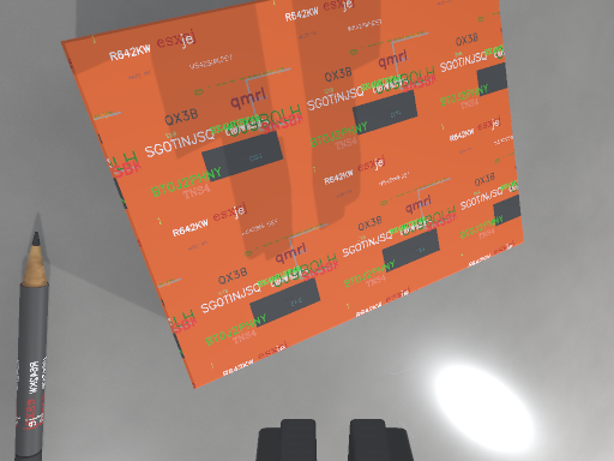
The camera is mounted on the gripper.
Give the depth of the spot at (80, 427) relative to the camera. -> 20.1cm
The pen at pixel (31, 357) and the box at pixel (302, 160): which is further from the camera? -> The pen
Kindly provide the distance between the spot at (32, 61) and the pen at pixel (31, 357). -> 10.7cm
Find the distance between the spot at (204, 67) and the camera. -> 13.4cm
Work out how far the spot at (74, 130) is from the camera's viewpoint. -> 17.6cm
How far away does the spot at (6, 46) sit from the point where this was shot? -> 16.3cm
